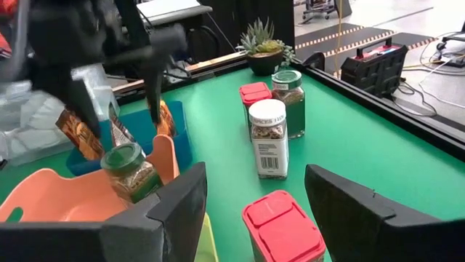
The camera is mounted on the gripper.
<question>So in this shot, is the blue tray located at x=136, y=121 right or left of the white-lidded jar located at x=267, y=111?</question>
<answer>Left.</answer>
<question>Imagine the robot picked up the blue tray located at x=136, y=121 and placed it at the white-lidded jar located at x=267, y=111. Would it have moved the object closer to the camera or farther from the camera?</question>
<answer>Closer.</answer>
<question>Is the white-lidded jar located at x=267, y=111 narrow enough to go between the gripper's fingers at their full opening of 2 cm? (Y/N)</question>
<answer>N.</answer>
